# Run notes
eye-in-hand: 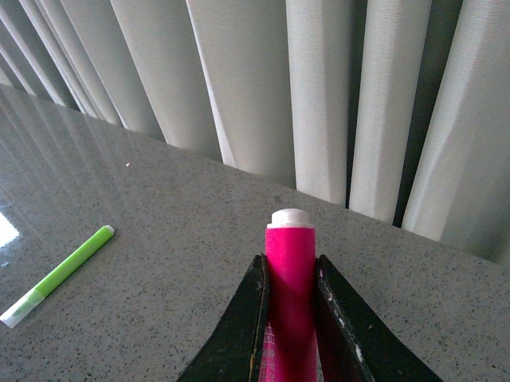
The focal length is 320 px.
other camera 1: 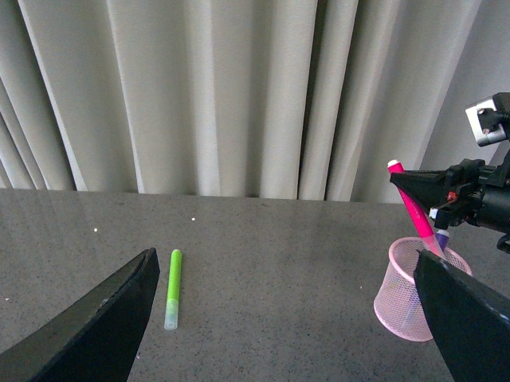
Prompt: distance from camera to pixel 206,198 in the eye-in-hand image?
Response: 402 millimeters

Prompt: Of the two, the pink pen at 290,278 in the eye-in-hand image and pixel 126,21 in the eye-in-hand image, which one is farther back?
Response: pixel 126,21 in the eye-in-hand image

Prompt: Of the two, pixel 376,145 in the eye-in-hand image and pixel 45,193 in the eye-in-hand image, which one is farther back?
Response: pixel 45,193 in the eye-in-hand image

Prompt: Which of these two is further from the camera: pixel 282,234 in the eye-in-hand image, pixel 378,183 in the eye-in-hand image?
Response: pixel 378,183 in the eye-in-hand image

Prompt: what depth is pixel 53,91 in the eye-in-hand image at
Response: 697 millimeters

